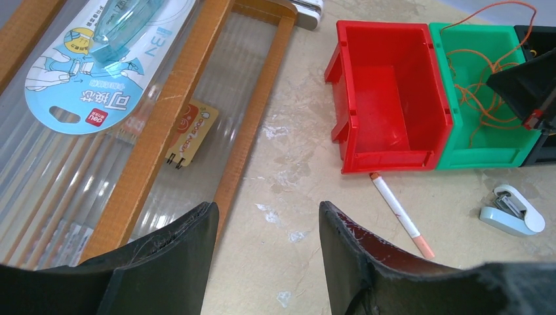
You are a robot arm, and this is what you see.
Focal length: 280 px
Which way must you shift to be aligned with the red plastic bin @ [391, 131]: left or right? right
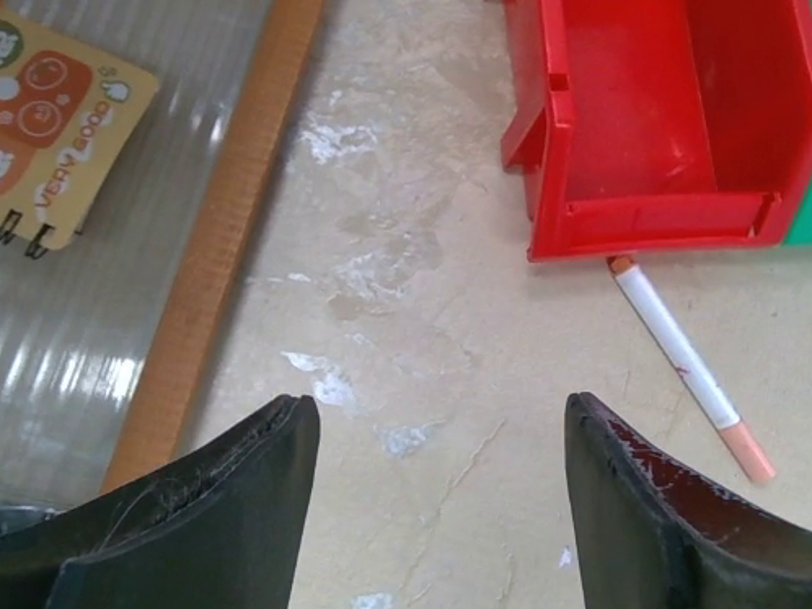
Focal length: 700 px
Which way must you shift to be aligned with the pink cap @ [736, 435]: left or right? right
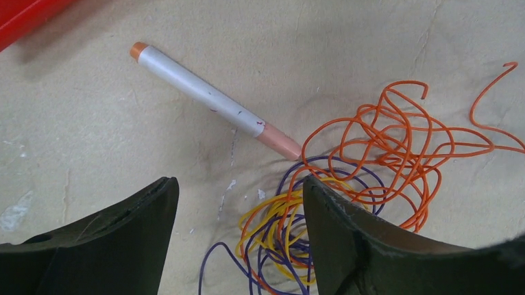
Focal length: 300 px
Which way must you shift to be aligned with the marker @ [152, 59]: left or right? left
